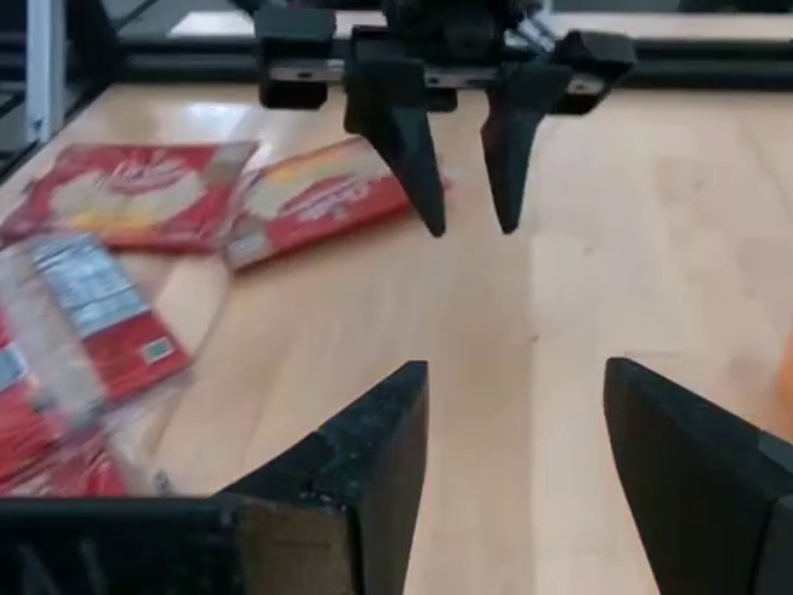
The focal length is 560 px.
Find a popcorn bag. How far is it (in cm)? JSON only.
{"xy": [146, 195], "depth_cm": 40.4}
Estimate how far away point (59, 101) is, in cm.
50.0
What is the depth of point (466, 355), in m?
0.32
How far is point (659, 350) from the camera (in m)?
0.31
